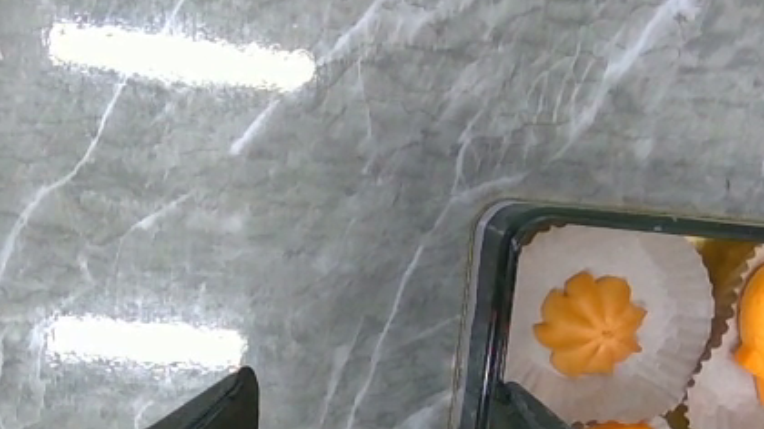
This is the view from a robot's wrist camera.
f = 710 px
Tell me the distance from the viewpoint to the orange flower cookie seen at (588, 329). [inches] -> 10.8in.
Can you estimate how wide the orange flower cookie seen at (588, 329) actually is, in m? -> 0.038m.
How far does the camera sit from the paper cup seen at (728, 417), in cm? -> 28.8cm.
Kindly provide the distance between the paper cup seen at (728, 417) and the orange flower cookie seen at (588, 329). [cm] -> 7.2cm.
